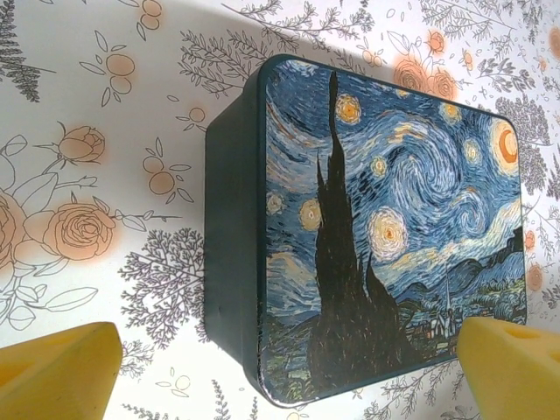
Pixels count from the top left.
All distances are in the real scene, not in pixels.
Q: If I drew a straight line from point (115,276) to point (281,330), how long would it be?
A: 9 centimetres
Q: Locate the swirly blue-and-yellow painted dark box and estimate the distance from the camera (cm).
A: (384,219), 15 centimetres
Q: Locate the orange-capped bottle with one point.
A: not visible
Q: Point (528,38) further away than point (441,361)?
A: yes
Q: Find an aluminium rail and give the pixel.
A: no aluminium rail visible
